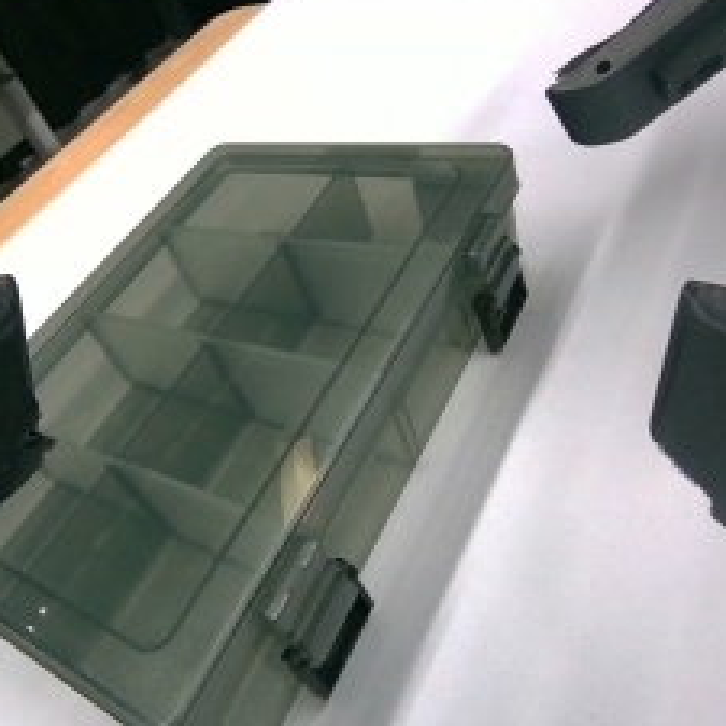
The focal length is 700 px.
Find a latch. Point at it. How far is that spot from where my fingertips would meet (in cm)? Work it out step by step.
Where the fingertips would meet: pixel (356, 350), depth ≈ 11.2 cm
Latch: pixel (321, 605), depth ≈ 16.1 cm
Forward = object depth - fingertip depth = 16.1 - 11.2 = 4.9 cm
Right of the fingertips ≈ -0.4 cm
Down from the fingertips ≈ 5.9 cm
Total distance = √(forward² + right² + down²) = √(4.9² + (-0.4)² + 5.9²) = 7.7 cm
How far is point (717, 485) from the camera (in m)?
0.085
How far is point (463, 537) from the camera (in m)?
0.191
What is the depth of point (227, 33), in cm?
60.1
